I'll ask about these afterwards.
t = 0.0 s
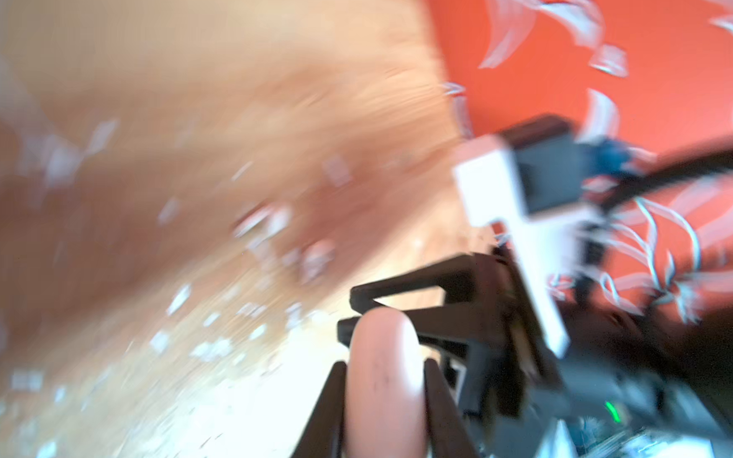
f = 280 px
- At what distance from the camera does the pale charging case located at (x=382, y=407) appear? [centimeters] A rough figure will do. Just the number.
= 7
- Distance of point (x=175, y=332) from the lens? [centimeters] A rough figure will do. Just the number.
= 15
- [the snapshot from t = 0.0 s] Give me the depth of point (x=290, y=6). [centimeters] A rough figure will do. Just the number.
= 25
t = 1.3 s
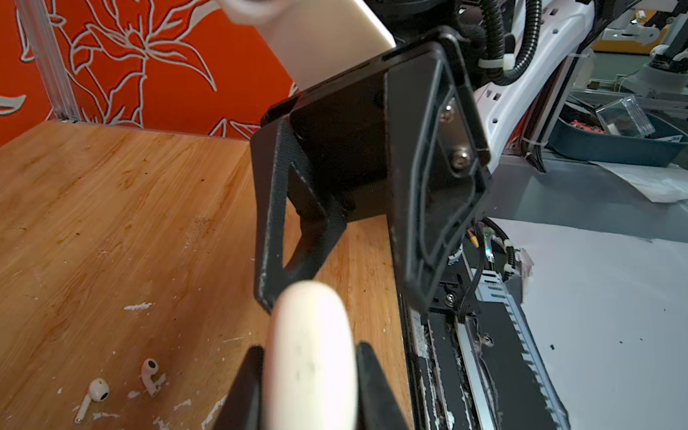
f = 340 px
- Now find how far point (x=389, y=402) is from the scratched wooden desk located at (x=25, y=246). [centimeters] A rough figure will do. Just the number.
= 53
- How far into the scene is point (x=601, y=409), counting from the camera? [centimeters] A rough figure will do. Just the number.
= 36
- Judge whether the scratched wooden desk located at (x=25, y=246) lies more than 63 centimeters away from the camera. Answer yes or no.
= no
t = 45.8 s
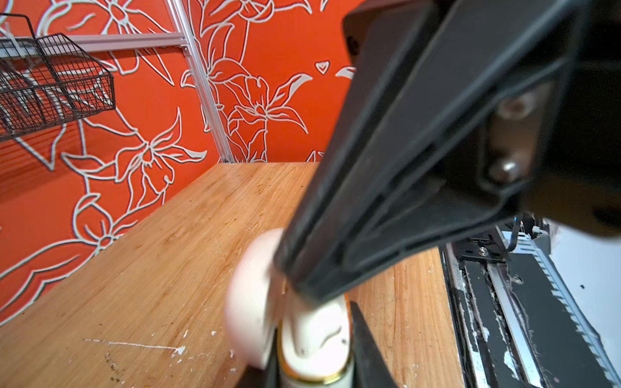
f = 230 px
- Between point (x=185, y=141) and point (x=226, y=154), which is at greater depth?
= point (x=226, y=154)
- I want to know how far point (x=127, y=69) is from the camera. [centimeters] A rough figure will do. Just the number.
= 59
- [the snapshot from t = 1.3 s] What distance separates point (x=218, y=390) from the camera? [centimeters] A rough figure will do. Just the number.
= 32
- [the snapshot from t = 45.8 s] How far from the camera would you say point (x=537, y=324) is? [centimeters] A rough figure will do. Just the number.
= 27
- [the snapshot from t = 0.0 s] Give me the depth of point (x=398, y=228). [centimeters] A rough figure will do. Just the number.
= 32
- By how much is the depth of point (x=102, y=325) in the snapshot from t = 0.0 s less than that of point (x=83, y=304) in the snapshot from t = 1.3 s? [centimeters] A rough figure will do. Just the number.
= 22
